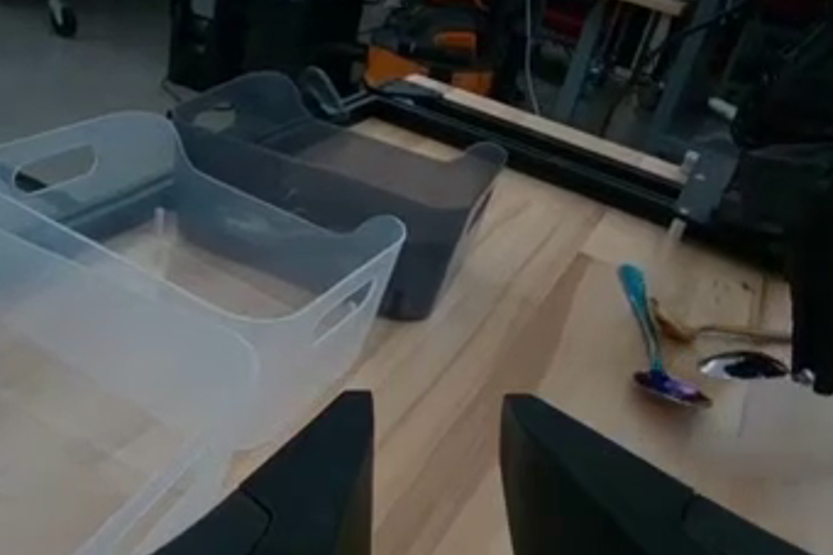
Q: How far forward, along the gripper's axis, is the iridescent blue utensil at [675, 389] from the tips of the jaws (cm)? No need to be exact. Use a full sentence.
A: Along where the gripper points, the separation between its tips and the iridescent blue utensil at [675, 389] is 32 cm.
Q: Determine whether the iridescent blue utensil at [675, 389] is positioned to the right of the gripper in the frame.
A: yes
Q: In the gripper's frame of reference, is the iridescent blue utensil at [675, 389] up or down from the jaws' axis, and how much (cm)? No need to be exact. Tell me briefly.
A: Move 15 cm down.
